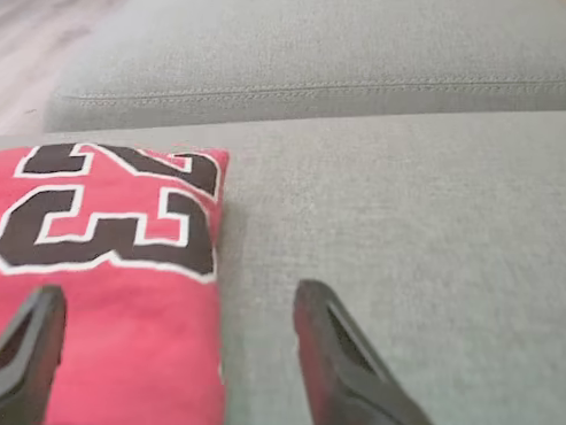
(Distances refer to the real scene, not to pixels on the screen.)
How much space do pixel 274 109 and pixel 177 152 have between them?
0.208 metres

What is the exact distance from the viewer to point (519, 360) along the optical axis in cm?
18.3

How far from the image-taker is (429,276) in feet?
0.707

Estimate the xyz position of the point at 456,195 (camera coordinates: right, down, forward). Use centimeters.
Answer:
(7.4, -0.7, 26.7)

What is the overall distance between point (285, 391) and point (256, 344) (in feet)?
0.068

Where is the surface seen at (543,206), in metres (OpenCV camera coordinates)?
(0.106, -0.002, 0.258)

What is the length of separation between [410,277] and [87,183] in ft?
0.398

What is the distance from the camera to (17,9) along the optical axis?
2.275 metres

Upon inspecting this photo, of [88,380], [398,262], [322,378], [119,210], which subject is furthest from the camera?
[398,262]

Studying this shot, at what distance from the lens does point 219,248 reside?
22.9 cm

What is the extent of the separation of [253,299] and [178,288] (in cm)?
4.6

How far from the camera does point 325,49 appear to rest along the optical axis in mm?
532

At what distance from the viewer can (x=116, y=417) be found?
128 mm

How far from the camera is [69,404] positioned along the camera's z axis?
5.08 inches

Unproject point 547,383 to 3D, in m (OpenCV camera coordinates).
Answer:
(0.075, 0.050, 0.176)

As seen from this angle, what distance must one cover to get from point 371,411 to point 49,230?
0.134m

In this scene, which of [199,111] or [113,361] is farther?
[199,111]

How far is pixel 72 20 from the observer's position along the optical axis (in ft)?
6.789

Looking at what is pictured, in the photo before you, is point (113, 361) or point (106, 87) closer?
point (113, 361)

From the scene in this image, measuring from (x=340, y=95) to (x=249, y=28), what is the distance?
0.129m

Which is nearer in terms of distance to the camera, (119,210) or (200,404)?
(200,404)

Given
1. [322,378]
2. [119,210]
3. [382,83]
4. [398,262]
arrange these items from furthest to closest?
[382,83] > [398,262] > [119,210] > [322,378]

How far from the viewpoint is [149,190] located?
0.195 m
